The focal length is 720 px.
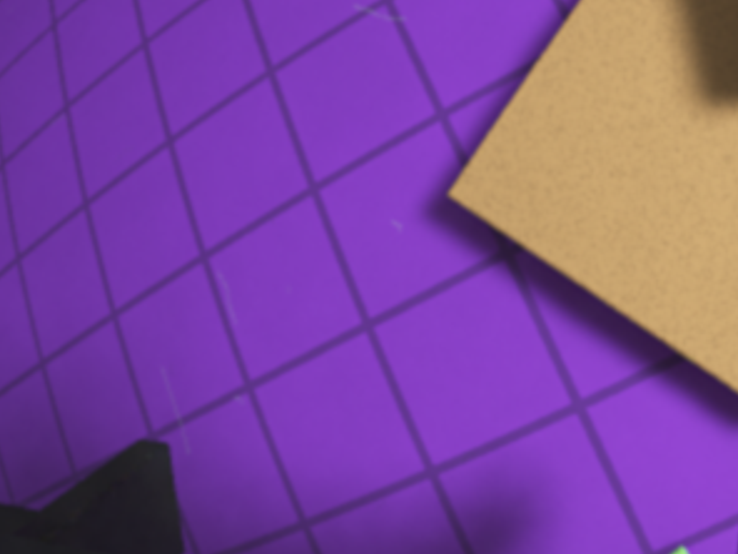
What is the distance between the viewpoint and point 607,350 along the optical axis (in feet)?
0.686

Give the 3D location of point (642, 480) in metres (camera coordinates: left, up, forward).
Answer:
(-0.080, -0.062, 0.201)

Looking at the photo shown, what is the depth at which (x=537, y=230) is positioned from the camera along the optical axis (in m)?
0.199

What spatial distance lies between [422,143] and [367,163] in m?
0.021

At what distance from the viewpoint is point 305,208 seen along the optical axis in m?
0.258

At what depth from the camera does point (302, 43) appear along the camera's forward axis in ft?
0.875

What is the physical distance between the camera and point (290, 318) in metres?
0.256

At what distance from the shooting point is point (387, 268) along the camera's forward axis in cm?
24.2

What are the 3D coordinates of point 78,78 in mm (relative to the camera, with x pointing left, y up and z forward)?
(142, 92, 321)

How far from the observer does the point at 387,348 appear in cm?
23.9

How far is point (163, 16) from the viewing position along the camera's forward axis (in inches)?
11.86

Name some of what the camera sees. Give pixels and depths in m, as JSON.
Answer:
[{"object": "box", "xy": [699, 101], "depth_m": 0.183}]
